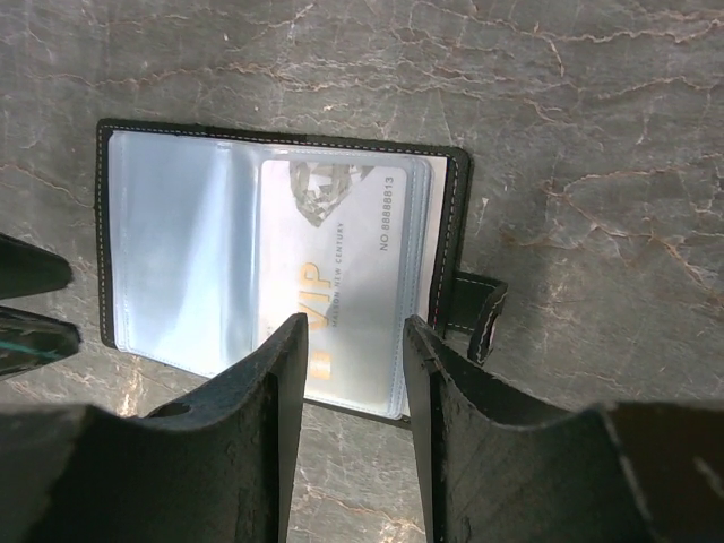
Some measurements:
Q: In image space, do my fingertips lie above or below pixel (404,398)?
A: The fingertips appear above pixel (404,398) in the picture.
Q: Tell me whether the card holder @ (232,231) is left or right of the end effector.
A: Easy: left.
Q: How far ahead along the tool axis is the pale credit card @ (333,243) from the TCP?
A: Close to 28 mm.
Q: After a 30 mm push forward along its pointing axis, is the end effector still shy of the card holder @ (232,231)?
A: Yes.
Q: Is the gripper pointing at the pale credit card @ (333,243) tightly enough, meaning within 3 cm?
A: Yes.
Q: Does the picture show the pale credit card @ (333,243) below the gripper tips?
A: No.
